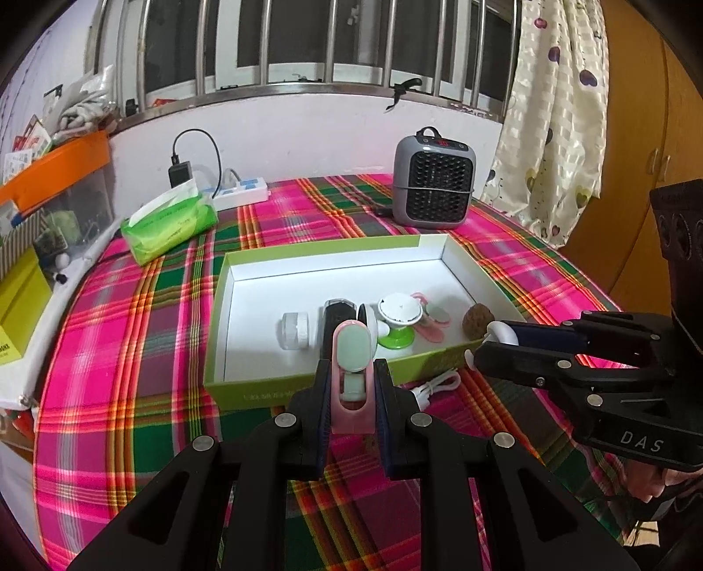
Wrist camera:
The distance from the camera to the spot at (308, 238) is 33.5 centimetres.
Depth-wise, of the spot at (537, 141) and the spot at (571, 258), the nearer is the spot at (537, 141).
The spot at (534, 184) has a depth from the camera of 62.4 centimetres.
Between the spot at (371, 392) and the spot at (123, 332), the one more in the foreground is the spot at (371, 392).
Along the camera's viewing axis, the spot at (239, 312) is 22.9 centimetres out.
A string stretched from the spot at (537, 141) to the spot at (239, 312) would measure 84.5 centimetres.
